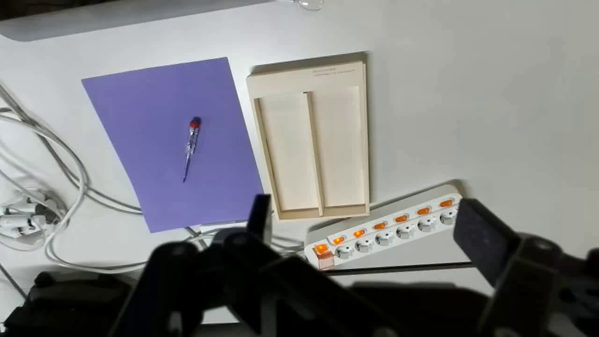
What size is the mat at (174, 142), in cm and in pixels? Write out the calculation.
Actual size ≈ 32.6 cm
Edges: (154, 67), (197, 225)
Size in pixels = √((197 − 154)² + (225 − 67)²) = 164 px
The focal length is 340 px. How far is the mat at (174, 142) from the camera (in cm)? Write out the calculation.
Distance from the camera = focal length × actual size / size in pixels = 340 × 32.6 / 164 = 67.6 cm
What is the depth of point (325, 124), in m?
0.592
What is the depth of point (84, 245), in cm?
77.9
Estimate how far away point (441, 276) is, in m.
0.767
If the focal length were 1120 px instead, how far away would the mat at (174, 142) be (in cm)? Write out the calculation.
Distance from the camera = focal length × actual size / size in pixels = 1120 × 32.6 / 164 = 222.6 cm
